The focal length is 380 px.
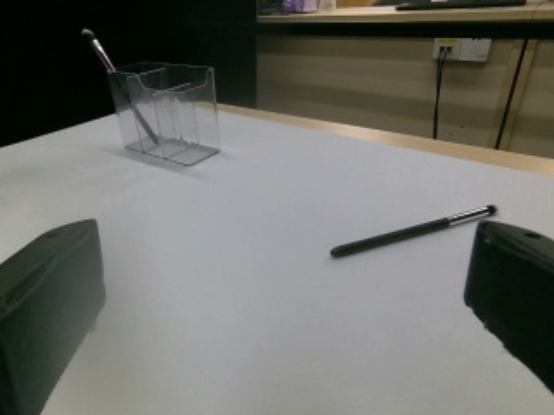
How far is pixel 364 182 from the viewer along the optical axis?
0.380 m

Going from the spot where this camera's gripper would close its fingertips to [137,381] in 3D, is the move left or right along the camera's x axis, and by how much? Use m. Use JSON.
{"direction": "left", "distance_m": 0.073}

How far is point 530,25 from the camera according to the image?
904 mm

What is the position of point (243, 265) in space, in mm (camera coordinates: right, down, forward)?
(-25, 42, 272)

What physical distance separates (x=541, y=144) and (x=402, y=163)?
1.210 metres

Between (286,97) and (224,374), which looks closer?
(224,374)

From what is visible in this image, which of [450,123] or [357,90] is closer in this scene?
[450,123]

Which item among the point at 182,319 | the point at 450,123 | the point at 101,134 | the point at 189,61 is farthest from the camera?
the point at 450,123

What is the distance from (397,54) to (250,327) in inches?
57.16

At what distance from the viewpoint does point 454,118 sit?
4.702 feet

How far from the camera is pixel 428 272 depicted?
26.2 centimetres

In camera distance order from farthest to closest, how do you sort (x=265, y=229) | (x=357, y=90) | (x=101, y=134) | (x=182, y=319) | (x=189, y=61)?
(x=357, y=90) > (x=189, y=61) > (x=101, y=134) > (x=265, y=229) > (x=182, y=319)

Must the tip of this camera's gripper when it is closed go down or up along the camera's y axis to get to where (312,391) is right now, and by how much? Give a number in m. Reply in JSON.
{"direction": "down", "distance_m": 0.084}

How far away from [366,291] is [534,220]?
0.166m

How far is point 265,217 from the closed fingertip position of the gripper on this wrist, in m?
0.217

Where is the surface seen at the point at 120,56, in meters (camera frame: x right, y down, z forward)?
(-0.410, -0.397, 0.953)

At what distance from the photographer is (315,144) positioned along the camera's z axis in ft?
1.555

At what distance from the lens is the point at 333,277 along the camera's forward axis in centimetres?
25.9

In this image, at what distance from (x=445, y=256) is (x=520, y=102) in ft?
4.317

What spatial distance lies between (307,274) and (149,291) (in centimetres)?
10.8

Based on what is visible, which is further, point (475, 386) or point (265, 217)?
point (265, 217)

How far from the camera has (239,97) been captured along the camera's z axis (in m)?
1.424

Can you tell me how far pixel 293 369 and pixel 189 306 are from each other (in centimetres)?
7.8

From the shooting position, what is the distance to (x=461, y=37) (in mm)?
986

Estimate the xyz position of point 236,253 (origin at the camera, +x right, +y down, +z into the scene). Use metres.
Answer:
(-0.031, 0.035, 0.284)

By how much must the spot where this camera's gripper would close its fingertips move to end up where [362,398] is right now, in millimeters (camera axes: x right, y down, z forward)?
(40, 85, 69)

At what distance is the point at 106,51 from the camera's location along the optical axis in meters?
0.918
